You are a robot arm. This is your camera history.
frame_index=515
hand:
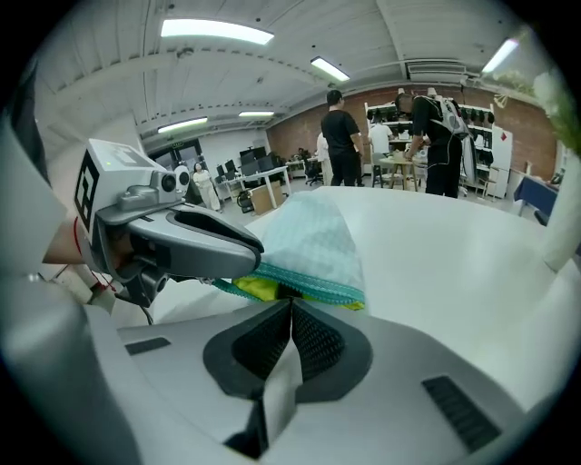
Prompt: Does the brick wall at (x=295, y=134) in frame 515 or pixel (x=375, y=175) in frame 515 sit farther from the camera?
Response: the brick wall at (x=295, y=134) in frame 515

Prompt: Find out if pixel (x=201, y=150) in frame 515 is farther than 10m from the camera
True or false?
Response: false

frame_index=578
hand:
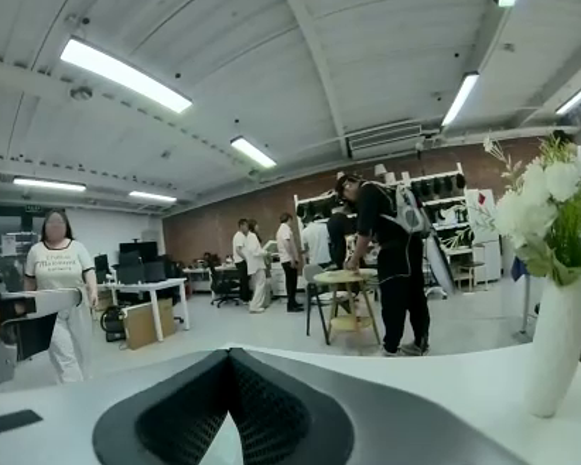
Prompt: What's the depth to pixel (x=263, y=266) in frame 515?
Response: ~0.12m

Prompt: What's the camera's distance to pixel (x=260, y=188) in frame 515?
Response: ~2.61m

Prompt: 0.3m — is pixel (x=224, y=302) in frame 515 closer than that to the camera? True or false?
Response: true

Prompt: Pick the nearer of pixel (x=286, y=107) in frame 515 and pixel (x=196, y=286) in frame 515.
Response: pixel (x=196, y=286) in frame 515

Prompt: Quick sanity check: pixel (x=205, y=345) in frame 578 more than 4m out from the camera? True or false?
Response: false

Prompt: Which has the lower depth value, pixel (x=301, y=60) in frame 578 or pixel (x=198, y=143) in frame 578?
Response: pixel (x=301, y=60) in frame 578

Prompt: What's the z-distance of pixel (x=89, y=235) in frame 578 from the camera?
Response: ~3.85m

